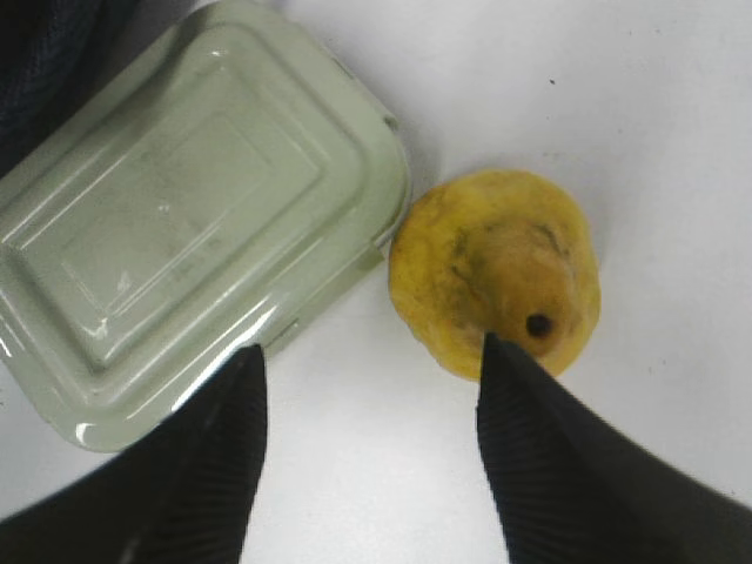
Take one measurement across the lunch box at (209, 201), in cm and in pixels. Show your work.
True size ≈ 14.4 cm
Endpoints: (13, 374), (353, 76)
Size in the image = √((353 - 13)² + (374 - 76)²) = 452 px
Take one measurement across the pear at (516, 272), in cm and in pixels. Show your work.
True size ≈ 6.8 cm
Endpoints: (390, 280), (597, 268)
Size in the image = √((597 - 390)² + (280 - 268)²) = 207 px
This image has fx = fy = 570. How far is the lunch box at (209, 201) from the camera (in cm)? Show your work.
Distance = focal length × true size / size in the image = 570 × 14.4 / 452 = 18.2 cm
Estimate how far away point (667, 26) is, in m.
0.234
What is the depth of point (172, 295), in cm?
17.7
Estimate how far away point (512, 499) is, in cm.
10.0
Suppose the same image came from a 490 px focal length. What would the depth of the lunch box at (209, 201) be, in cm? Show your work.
Distance = focal length × true size / size in the image = 490 × 14.4 / 452 = 15.6 cm
